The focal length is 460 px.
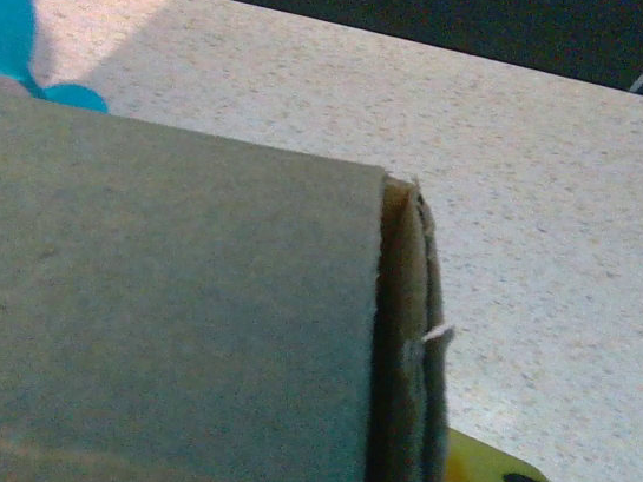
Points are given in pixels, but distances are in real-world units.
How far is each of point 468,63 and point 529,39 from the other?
0.169 ft

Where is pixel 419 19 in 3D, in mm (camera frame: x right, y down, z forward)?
(85, -191, 399)

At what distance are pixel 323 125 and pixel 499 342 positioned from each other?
0.214 metres

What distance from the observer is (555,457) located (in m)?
0.277

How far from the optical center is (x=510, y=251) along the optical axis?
33.5 centimetres

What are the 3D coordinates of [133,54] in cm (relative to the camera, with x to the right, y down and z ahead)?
(-16.1, -16.0, 40.5)

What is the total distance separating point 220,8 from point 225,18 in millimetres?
14

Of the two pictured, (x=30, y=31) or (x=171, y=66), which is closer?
(x=30, y=31)

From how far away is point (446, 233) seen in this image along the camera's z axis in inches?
13.40

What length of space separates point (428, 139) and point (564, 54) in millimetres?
144

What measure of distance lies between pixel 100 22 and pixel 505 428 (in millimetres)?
463

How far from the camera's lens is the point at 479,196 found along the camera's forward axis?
1.161ft

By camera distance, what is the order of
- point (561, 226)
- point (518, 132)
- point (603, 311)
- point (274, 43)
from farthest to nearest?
point (274, 43), point (518, 132), point (561, 226), point (603, 311)

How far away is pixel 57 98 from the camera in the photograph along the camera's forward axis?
379 mm

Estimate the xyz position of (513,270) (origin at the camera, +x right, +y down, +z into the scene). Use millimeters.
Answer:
(140, 21, 329)

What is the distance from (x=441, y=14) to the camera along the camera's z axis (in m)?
0.390

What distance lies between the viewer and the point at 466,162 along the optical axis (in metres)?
0.366

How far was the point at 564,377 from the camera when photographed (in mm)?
298

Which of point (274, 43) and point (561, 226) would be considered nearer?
point (561, 226)

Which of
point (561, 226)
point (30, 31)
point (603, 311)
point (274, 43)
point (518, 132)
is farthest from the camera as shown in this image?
point (274, 43)

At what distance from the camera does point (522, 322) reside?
0.313 m

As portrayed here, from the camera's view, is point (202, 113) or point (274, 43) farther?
point (274, 43)

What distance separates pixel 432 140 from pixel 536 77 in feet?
0.406
